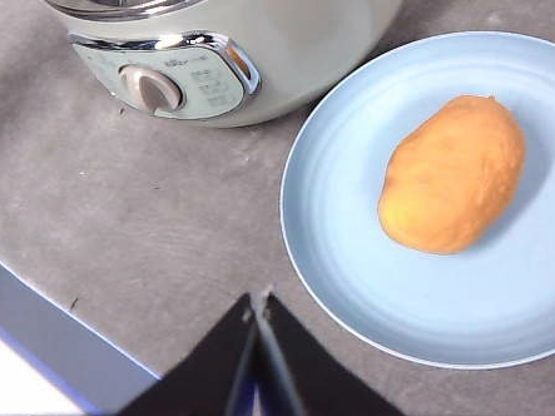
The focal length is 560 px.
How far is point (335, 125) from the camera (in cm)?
36.6
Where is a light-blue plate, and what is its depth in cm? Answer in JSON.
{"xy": [549, 301], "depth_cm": 29.1}
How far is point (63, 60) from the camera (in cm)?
51.8
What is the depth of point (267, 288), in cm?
35.5
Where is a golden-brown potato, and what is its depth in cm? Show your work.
Position in the image: (451, 173)
Edges: (393, 240), (511, 113)
Size in pixels = sqrt((511 - 393)^2 + (240 - 113)^2) = 173 px
Real size ≈ 8.9 cm
Depth = focal length * real size / size in pixels = 560 * 8.9 / 173 = 28.8 cm
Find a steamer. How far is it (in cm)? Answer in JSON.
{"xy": [337, 13], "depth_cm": 32.6}
